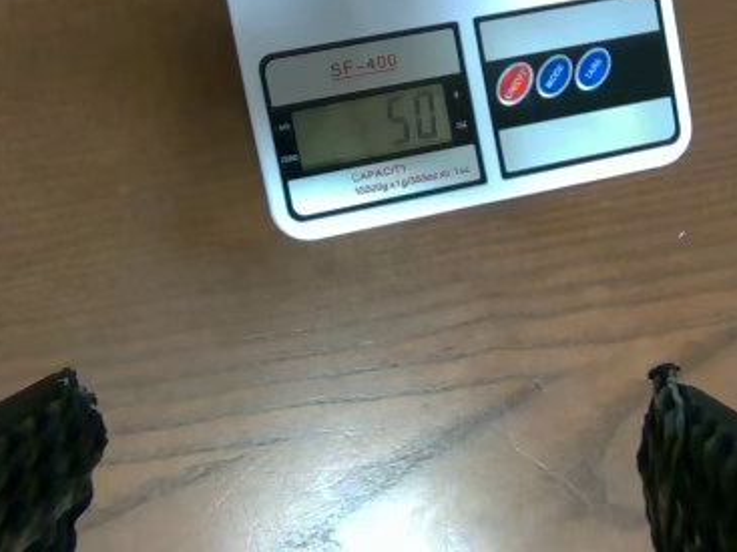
Input: I need to know whether the scale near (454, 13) is less than 8 cm from the hand's fingertips.
1: Yes
2: No
Output: 2
